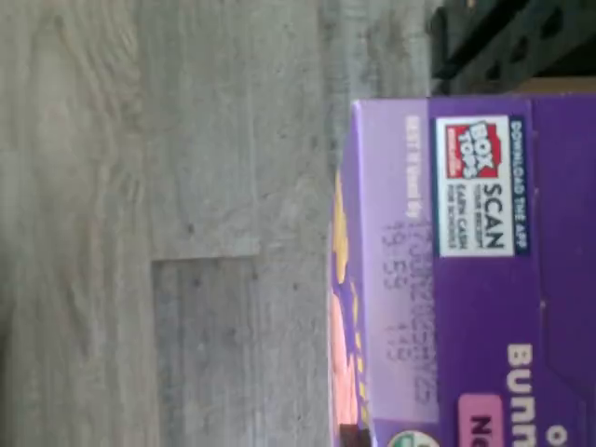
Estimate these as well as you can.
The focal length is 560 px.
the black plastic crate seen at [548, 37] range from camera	250 millimetres
